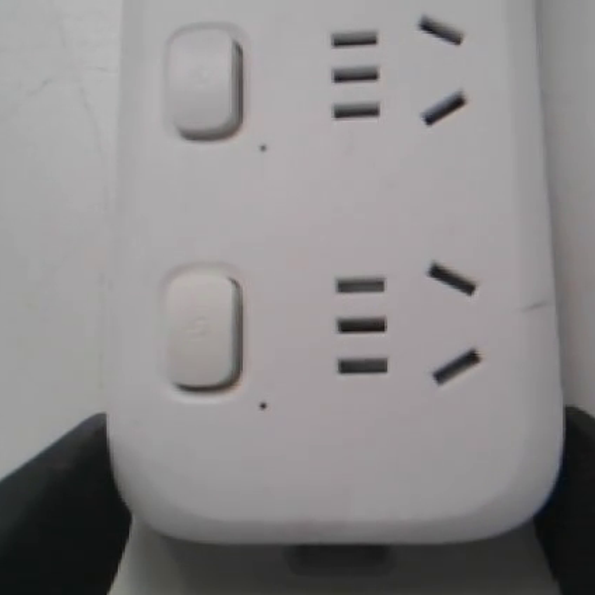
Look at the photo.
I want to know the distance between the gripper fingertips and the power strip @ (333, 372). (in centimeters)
3.4 cm
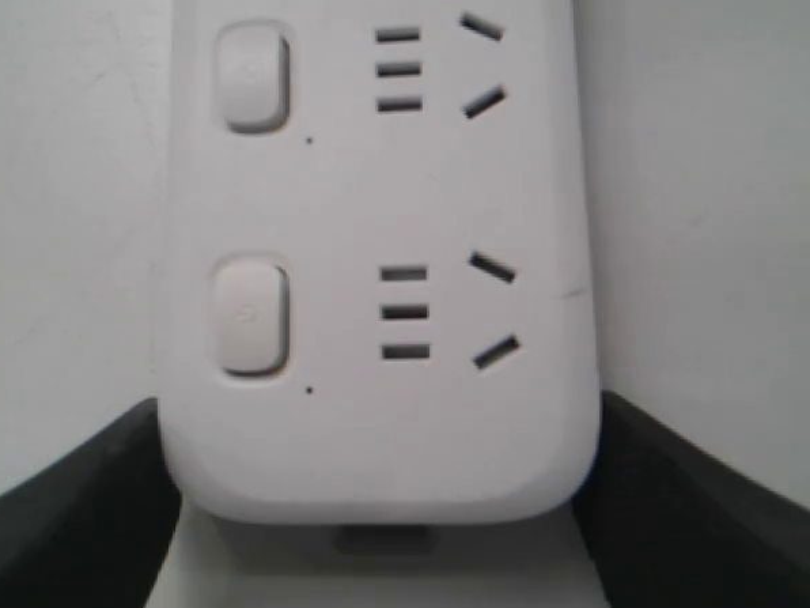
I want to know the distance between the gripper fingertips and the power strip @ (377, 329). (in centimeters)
3.6 cm
